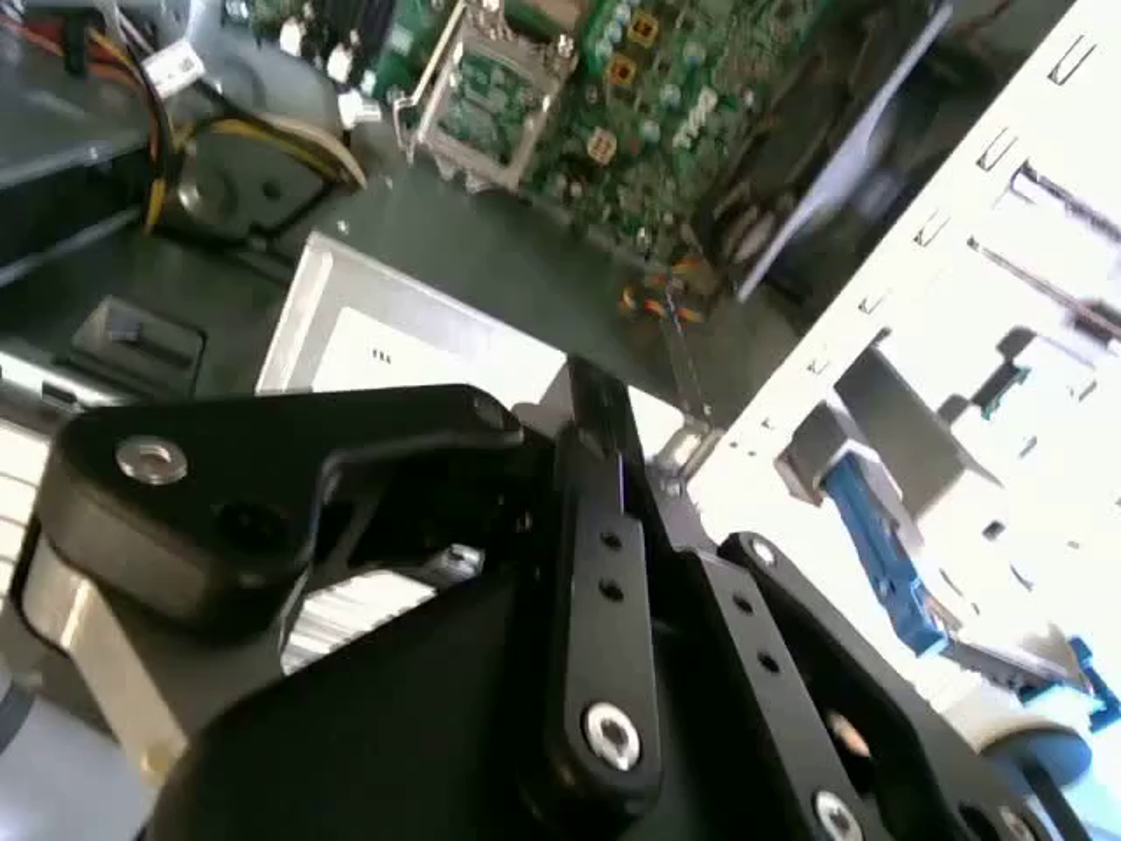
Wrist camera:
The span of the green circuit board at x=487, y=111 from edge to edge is 3.3 cm.
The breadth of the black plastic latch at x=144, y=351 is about 2.6 cm.
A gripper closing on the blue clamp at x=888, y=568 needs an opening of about 2.0 cm.
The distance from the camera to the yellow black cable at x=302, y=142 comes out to 32.1 cm.
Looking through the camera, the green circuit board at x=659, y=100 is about 30.9 cm away.
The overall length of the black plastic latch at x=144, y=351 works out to 3.7 cm.
